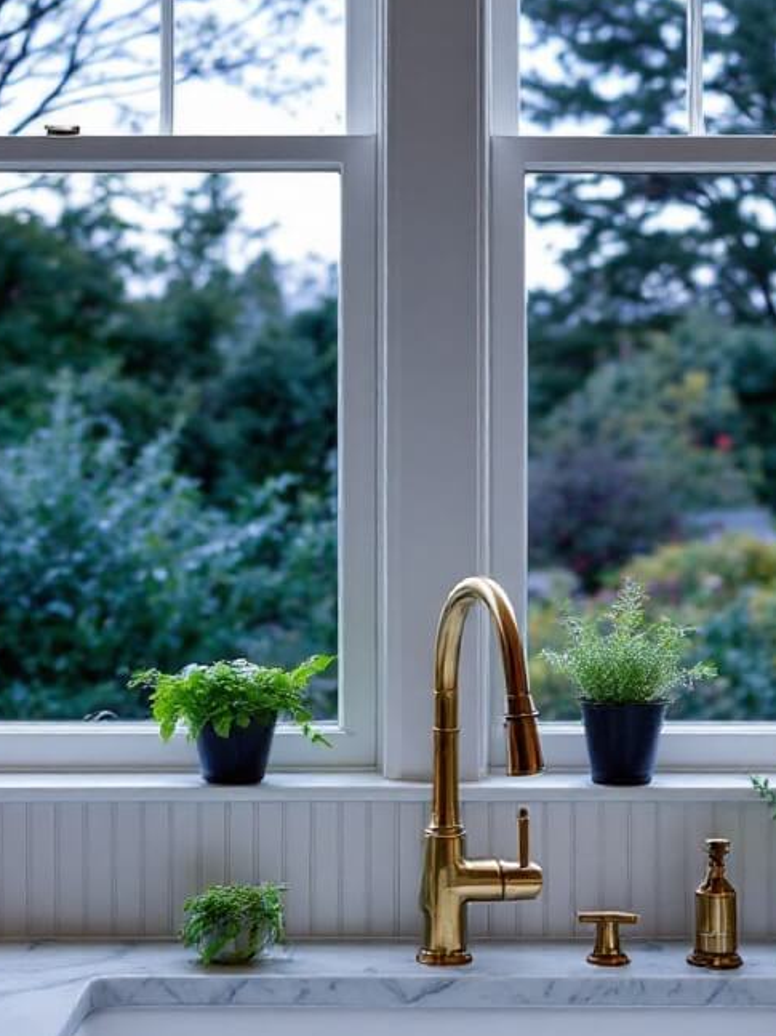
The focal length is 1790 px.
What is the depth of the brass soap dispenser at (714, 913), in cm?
204.5
